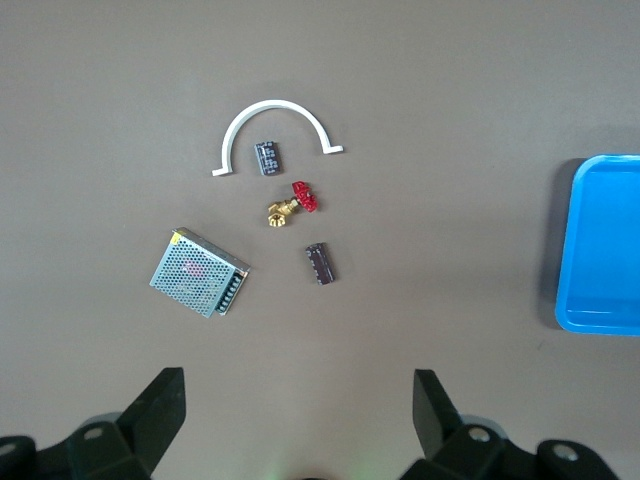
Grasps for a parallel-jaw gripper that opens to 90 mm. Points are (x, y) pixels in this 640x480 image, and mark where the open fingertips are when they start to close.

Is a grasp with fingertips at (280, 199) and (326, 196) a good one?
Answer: No

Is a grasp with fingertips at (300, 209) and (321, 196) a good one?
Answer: Yes

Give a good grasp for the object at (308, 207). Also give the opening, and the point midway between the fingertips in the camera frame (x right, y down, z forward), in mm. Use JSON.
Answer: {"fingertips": [[295, 202], [316, 188]], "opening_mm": 38, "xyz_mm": [-26, -74, 588]}

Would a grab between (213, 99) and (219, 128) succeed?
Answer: No

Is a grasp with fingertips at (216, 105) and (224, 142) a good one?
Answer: No

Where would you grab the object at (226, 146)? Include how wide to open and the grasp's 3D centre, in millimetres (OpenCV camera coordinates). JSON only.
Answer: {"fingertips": [[265, 96], [269, 116]], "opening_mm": 29, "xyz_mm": [-83, -207, 580]}

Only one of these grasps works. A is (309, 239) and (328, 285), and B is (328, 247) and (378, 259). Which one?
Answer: A

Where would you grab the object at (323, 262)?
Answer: [[308, 266], [334, 256]]

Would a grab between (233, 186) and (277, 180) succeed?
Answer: No

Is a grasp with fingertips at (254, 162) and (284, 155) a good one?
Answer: Yes

